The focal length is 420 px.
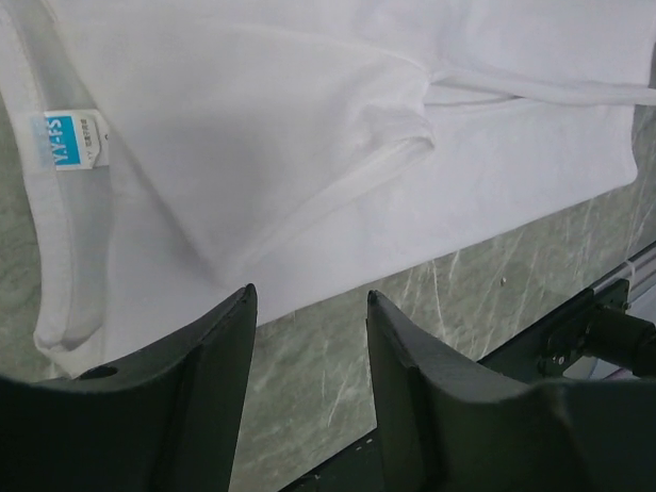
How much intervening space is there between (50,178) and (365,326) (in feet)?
0.71

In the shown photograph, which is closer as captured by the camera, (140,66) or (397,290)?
(140,66)

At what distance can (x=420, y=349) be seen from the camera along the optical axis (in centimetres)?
9.1

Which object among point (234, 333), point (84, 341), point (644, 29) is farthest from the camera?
point (644, 29)

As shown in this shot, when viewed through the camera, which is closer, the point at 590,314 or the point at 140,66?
the point at 140,66

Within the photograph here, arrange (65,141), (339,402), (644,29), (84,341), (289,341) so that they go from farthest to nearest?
(644,29), (339,402), (289,341), (84,341), (65,141)

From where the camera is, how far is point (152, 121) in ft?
0.65

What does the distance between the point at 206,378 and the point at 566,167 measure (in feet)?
1.43

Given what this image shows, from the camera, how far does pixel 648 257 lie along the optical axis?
23.88 inches

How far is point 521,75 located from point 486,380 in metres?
0.35

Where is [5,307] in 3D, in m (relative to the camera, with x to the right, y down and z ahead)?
(-0.142, 0.027, 0.181)

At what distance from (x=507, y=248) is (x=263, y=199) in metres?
0.26

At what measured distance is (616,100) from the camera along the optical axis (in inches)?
17.59

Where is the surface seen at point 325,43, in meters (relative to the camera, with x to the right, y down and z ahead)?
(-0.002, -0.117, 0.240)

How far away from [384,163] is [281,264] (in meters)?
0.10

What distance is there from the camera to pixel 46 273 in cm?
18.7

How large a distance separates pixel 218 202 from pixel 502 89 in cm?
25.2

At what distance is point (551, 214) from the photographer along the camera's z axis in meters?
0.43

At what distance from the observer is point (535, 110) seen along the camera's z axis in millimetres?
368

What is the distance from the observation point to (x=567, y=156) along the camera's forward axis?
0.41 metres

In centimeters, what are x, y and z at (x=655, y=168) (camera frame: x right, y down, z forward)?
(43.9, -10.3, 55.3)

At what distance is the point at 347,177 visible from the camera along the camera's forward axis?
0.27 meters

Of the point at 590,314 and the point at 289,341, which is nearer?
the point at 289,341
